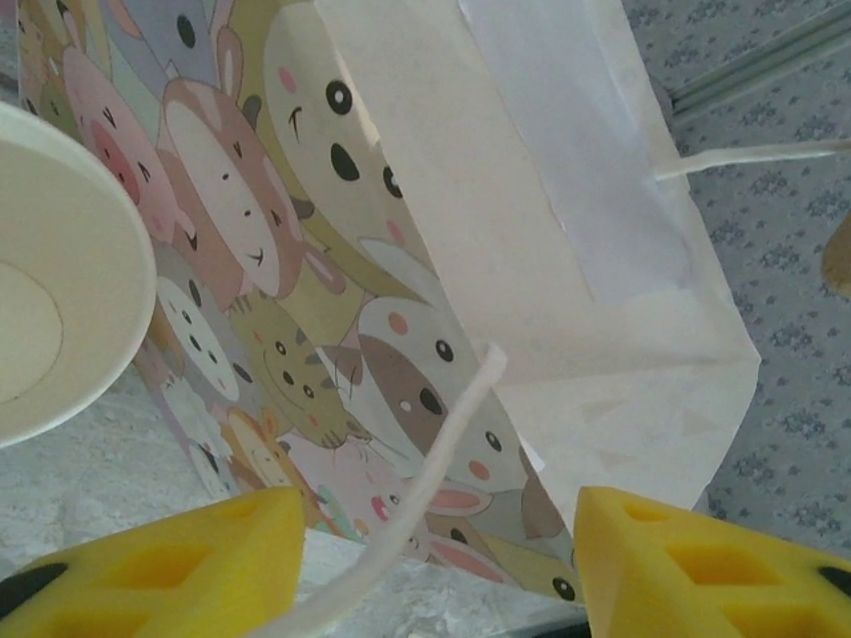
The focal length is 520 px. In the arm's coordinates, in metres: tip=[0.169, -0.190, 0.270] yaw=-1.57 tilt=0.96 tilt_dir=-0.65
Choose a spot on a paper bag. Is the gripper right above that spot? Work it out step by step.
Paper bag: at (306, 359)
Spot straight below the gripper: (134, 477)
Gap right in the picture ~ -0.002 m
Gap up in the picture ~ 0.036 m
Picture right, in the arm's axes = (cos(yaw), sin(yaw)) = (cos(-1.57), sin(-1.57)) = (0.001, -1.000)
Picture up, in the arm's axes = (-sin(yaw), cos(yaw)) = (1.000, 0.001)
Move = gap right * picture right + gap up * picture up = -0.002 * (0.001, -1.000) + 0.036 * (1.000, 0.001) = (0.036, 0.002) m
Goal = tip + move = (0.169, -0.190) + (0.036, 0.002) = (0.205, -0.188) m
Distance to move = sqrt(0.036**2 + 0.002**2) = 0.036 m
Lined up (within 0.02 m)? 0.036 >= 0.02, so no
